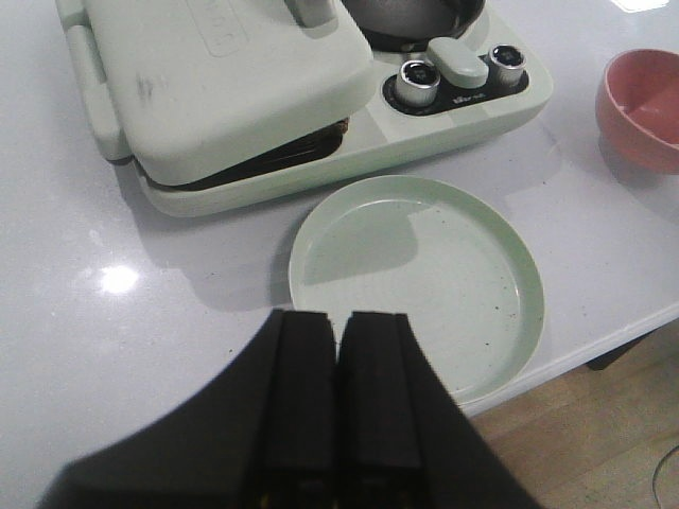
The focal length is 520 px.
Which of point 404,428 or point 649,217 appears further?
point 649,217

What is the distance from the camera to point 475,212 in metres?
0.422

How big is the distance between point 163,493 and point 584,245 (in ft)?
1.420

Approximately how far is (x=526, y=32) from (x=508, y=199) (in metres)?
0.248

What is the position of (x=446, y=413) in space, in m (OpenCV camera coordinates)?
(0.017, 0.029, 0.082)

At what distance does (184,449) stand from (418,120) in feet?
1.201

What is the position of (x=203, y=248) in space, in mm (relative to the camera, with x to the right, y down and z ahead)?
(-103, 13, 391)

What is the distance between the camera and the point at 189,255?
387 millimetres

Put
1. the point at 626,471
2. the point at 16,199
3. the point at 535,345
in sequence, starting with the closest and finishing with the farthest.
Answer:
the point at 535,345 < the point at 16,199 < the point at 626,471

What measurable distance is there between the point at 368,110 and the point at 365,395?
1.127ft

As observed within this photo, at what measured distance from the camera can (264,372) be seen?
8.9 cm

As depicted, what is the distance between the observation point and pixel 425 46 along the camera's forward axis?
44.1cm

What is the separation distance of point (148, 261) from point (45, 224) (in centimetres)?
8.3

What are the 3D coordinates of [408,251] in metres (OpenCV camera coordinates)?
(0.053, 0.016, 0.404)

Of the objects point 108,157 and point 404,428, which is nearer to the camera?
point 404,428

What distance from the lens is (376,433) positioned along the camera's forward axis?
76 millimetres

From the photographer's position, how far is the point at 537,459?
1069 millimetres

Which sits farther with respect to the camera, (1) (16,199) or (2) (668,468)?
(2) (668,468)

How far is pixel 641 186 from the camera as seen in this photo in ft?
1.554

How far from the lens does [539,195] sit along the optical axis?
0.456 metres

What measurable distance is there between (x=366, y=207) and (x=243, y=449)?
0.357 meters

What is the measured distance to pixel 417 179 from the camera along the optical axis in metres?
0.422

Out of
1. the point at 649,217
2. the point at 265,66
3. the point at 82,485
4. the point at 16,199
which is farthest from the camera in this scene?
the point at 649,217
